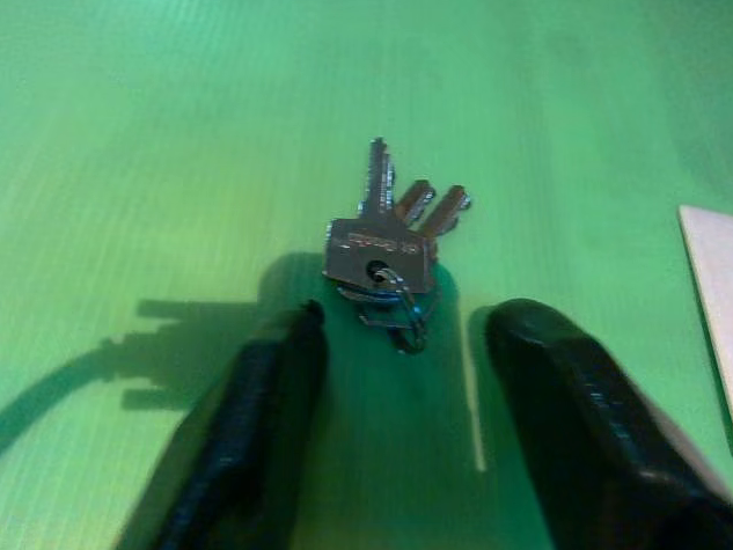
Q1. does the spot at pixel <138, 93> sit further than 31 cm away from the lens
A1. nope

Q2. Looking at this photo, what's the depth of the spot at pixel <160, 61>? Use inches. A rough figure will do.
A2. approx. 5 in

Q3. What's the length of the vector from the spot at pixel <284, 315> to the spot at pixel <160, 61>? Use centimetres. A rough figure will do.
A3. approx. 9 cm

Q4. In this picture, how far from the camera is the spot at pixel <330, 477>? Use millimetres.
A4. approx. 94 mm

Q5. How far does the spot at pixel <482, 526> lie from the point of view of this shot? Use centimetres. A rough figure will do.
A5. approx. 9 cm

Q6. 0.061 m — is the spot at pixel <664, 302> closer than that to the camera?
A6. nope

